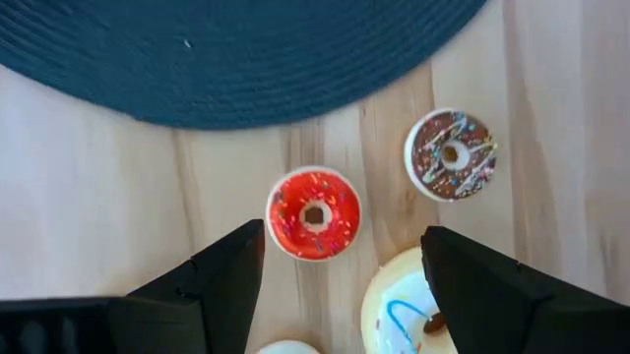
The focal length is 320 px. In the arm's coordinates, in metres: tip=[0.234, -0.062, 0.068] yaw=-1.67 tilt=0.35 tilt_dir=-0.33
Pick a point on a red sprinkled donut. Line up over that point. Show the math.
Red sprinkled donut: pixel (315, 213)
Going straight down, the gripper lands at: (329, 217)
Error right in the picture ≈ -0.007 m
Error up in the picture ≈ 0.001 m
Picture right, in the arm's axes = (cos(yaw), sin(yaw)) = (cos(-1.67), sin(-1.67)) = (-0.099, -0.995)
Picture up, in the arm's axes = (-sin(yaw), cos(yaw)) = (0.995, -0.099)
Move = error right * picture right + error up * picture up = -0.007 * (-0.099, -0.995) + 0.001 * (0.995, -0.099) = (0.002, 0.007) m
New position = tip + move = (0.234, -0.062) + (0.002, 0.007) = (0.236, -0.055) m
Distance to move = sqrt(0.002^2 + 0.007^2) = 0.007 m
Lined up already (within 0.02 m)? 0.007 < 0.02, so yes
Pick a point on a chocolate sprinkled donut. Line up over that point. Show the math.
Chocolate sprinkled donut: pixel (453, 154)
Going straight down, the gripper lands at: (329, 217)
Error right in the picture ≈ 0.067 m
Error up in the picture ≈ 0.033 m
Picture right, in the arm's axes = (cos(yaw), sin(yaw)) = (cos(-1.67), sin(-1.67)) = (-0.099, -0.995)
Picture up, in the arm's axes = (-sin(yaw), cos(yaw)) = (0.995, -0.099)
Move = error right * picture right + error up * picture up = 0.067 * (-0.099, -0.995) + 0.033 * (0.995, -0.099) = (0.026, -0.070) m
New position = tip + move = (0.234, -0.062) + (0.026, -0.070) = (0.260, -0.132) m
Distance to move = sqrt(0.026^2 + (-0.070)^2) = 0.075 m
Lined up already (within 0.02 m)? 0.075 >= 0.02, so no
